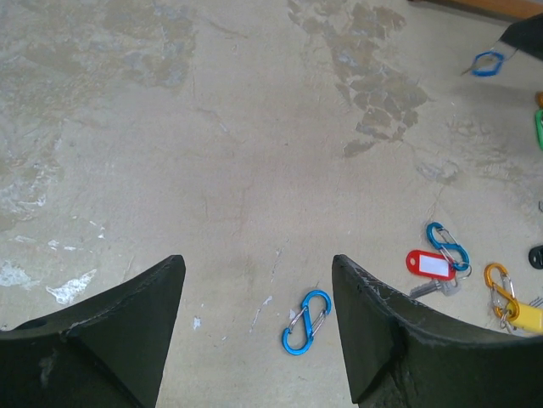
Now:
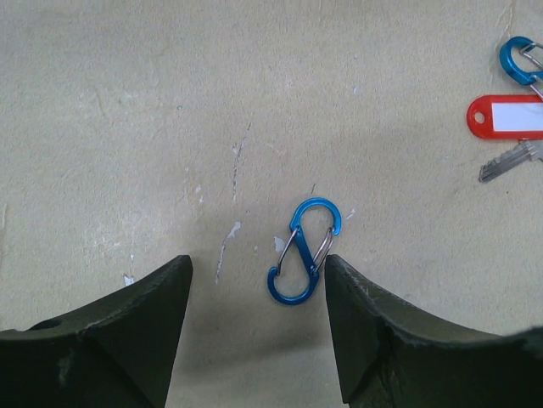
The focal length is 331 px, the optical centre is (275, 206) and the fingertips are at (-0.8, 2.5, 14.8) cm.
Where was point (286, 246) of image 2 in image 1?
[297, 316]
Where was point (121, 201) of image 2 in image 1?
[204, 269]
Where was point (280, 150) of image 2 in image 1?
[303, 258]
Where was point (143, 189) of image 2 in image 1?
[219, 264]
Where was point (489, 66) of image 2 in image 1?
[420, 234]
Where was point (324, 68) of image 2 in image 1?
[334, 216]
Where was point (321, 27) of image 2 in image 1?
[336, 193]
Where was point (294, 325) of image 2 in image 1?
[292, 369]
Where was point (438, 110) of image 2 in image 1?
[391, 252]
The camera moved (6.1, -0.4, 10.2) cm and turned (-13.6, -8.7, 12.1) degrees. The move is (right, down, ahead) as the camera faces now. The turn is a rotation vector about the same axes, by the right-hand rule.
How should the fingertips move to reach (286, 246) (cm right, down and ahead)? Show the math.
In image 1: (297, 316)
Lens distortion: small
Without the rotation = (297, 316) rotated by (13.6, 8.7, -12.1) degrees = (360, 224)
Disparity in x = 360 − 286 = 74 px
Pixels from centre = 360 − 275 = 85 px
Depth = (focal length × move right − pixels from centre × move ahead) / disparity = (331 × 6.1 − 85 × 10.2) / 74 = (2019.1 − 867) / 74 = 1152.1 / 74 = 15.6 cm
Right of the camera = (x − centre x) × depth / focal length = (286 − 275) × 15.6 / 331 = 0.5 cm
Down from the camera = (y − centre y) × depth / focal length = (246 − 206) × 15.6 / 331 = 1.9 cm
From the fingertips = (right, down, depth) − fingertips = (0.5, 1.9, 15.6) − (-0.8, 2.5, 14.8) = (1.3, -0.6, 0.8) cm
Between the fingers? maybe
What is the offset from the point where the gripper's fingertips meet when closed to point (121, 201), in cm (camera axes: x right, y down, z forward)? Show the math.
In image 1: (204, 269)
Lens distortion: small
Without the rotation = (204, 269) rotated by (13.6, 8.7, -12.1) degrees = (262, 197)
Disparity in x = 262 − 121 = 141 px
Pixels from centre = 262 − 275 = -13 px
Depth = (focal length × move right − pixels from centre × move ahead) / disparity = (331 × 6.1 − (-13) × 10.2) / 141 = (2019.1 − (-132.6)) / 141 = 2151.7 / 141 = 15.3 cm
Right of the camera = (x − centre x) × depth / focal length = (121 − 275) × 15.3 / 331 = -7.1 cm
Down from the camera = (y − centre y) × depth / focal length = (201 − 206) × 15.3 / 331 = -0.2 cm
From the fingertips = (right, down, depth) − fingertips = (-7.1, -0.2, 15.3) − (-0.8, 2.5, 14.8) = (-6.3, -2.7, 0.5) cm
Between the fingers? no
